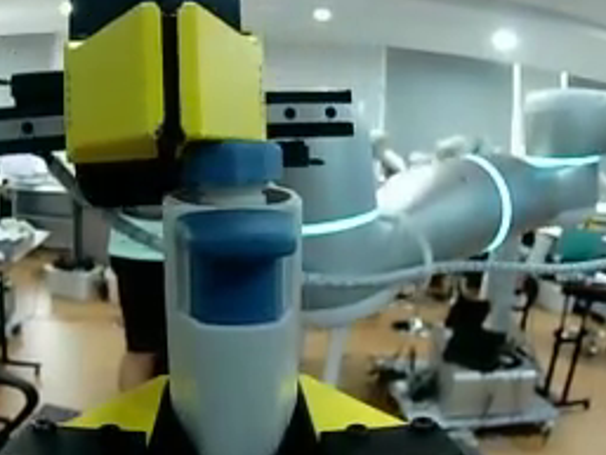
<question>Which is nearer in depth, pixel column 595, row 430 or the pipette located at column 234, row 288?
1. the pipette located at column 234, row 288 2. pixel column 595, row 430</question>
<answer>1.</answer>
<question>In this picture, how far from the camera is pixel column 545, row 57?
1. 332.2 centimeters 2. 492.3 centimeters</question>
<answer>2.</answer>
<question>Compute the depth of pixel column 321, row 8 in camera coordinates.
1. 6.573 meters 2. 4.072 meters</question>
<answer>2.</answer>
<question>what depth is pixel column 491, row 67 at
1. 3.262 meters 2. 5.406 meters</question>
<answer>2.</answer>
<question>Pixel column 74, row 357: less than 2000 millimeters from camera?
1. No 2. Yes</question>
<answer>1.</answer>
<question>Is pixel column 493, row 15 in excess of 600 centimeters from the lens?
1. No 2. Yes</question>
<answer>1.</answer>
